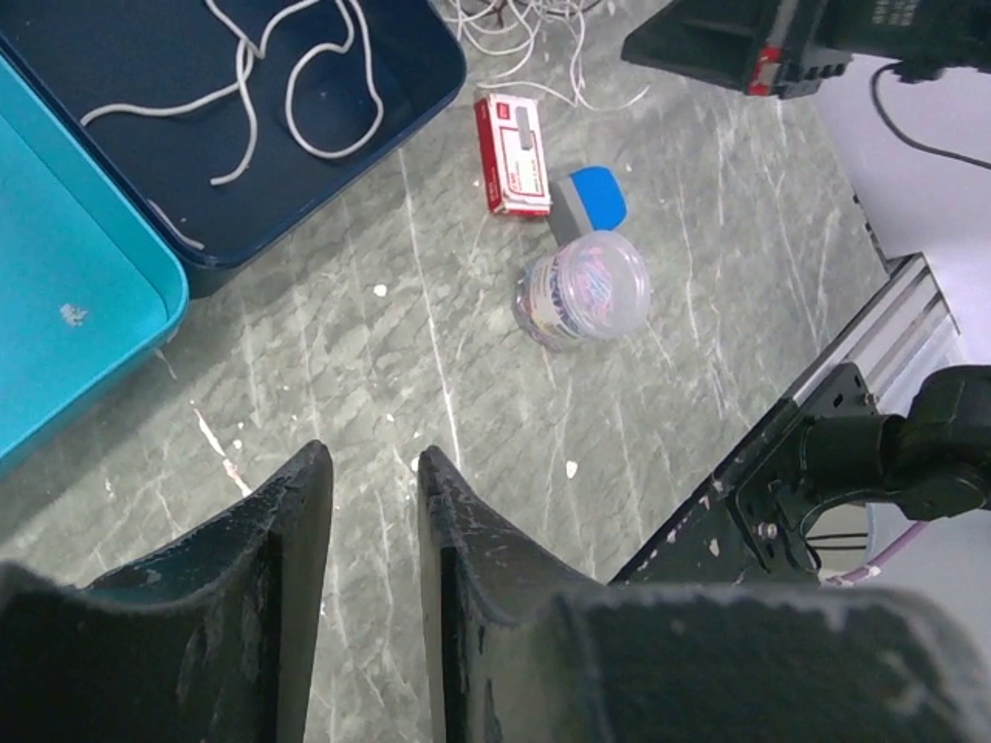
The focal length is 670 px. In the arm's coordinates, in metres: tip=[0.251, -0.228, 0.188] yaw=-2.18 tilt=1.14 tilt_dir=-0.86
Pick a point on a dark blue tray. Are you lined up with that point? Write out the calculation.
Dark blue tray: pixel (104, 53)
Going straight down, the gripper lands at: (201, 479)
Gap right in the image ≈ -0.058 m
Gap up in the image ≈ 0.194 m
Image right, in the arm's axes = (cos(yaw), sin(yaw)) = (cos(-2.18), sin(-2.18)) = (-0.572, -0.820)
Image up, in the arm's axes = (-sin(yaw), cos(yaw)) = (0.820, -0.572)
Move = gap right · image right + gap up · image up = -0.058 · (-0.572, -0.820) + 0.194 · (0.820, -0.572) = (0.192, -0.063) m
New position = tip + move = (0.251, -0.228) + (0.192, -0.063) = (0.443, -0.291) m
Length of the move = √(0.192² + (-0.063)²) = 0.202 m
Lined up (within 0.02 m)? 0.202 ≥ 0.02, so no
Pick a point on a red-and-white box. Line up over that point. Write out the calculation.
Red-and-white box: pixel (505, 112)
Going straight down, the gripper lands at: (201, 479)
Gap right in the image ≈ 0.159 m
Gap up in the image ≈ 0.221 m
Image right, in the arm's axes = (cos(yaw), sin(yaw)) = (cos(-2.18), sin(-2.18)) = (-0.572, -0.820)
Image up, in the arm's axes = (-sin(yaw), cos(yaw)) = (0.820, -0.572)
Move = gap right · image right + gap up · image up = 0.159 · (-0.572, -0.820) + 0.221 · (0.820, -0.572) = (0.090, -0.257) m
New position = tip + move = (0.251, -0.228) + (0.090, -0.257) = (0.341, -0.485) m
Length of the move = √(0.090² + (-0.257)²) = 0.272 m
Already lined up (within 0.02 m)? 0.272 ≥ 0.02, so no
